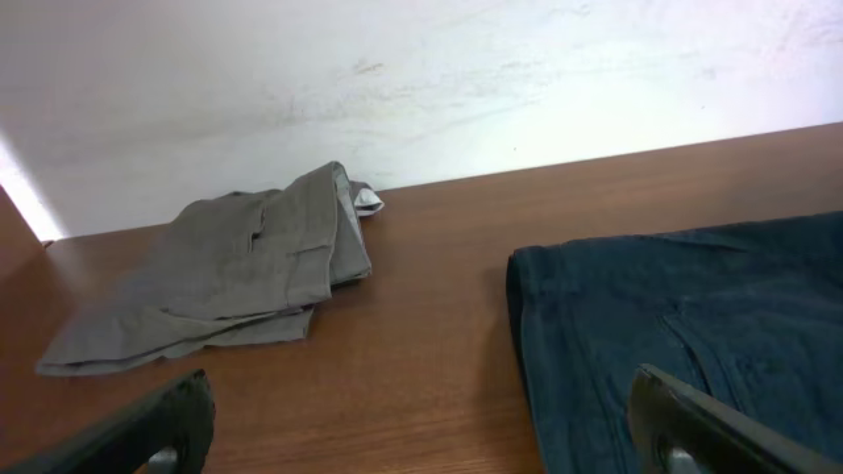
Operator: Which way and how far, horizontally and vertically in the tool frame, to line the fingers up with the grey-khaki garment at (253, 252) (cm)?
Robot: left by 17.4 and down by 13.3
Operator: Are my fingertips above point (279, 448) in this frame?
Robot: yes
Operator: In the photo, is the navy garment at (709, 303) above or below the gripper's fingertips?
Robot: above
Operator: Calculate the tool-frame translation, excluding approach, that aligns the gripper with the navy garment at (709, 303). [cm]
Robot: right by 21.0 and down by 10.7
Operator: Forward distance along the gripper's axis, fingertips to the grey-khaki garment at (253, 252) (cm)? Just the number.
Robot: 31.5
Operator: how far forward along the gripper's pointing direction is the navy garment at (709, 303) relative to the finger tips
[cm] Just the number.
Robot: 18.7
